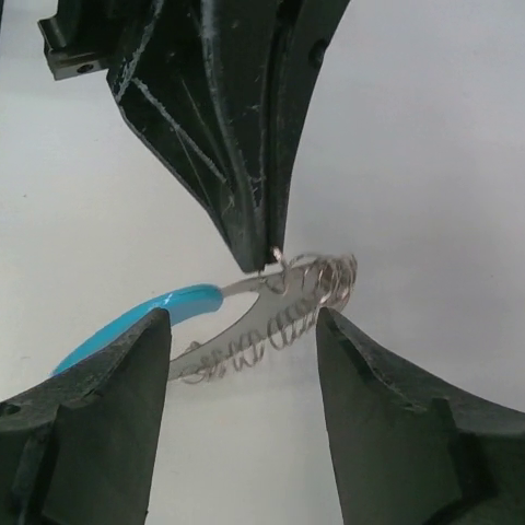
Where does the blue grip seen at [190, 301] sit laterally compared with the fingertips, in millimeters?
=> 20 to the left
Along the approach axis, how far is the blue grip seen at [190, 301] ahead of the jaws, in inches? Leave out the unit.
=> 0.9
